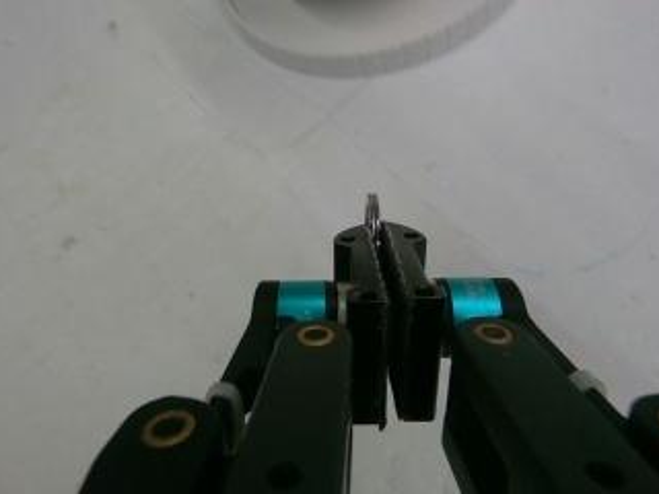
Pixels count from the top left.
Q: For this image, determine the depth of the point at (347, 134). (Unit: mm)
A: 207 mm
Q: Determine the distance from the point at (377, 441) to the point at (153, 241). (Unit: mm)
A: 138 mm
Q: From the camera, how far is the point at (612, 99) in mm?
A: 177 mm
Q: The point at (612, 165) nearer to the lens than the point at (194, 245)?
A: yes
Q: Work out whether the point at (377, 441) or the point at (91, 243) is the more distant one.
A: the point at (91, 243)
